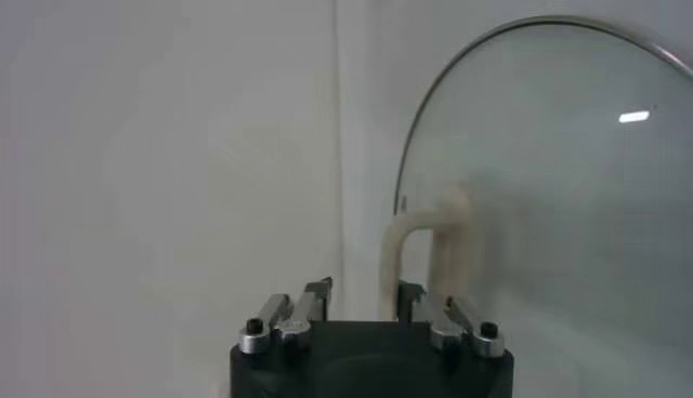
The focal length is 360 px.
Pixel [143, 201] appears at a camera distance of 52 cm.
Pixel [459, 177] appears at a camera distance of 28 cm.
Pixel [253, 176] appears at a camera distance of 55 cm.
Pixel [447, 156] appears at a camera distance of 28 cm.
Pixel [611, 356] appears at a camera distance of 16 cm.
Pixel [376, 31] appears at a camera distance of 39 cm.
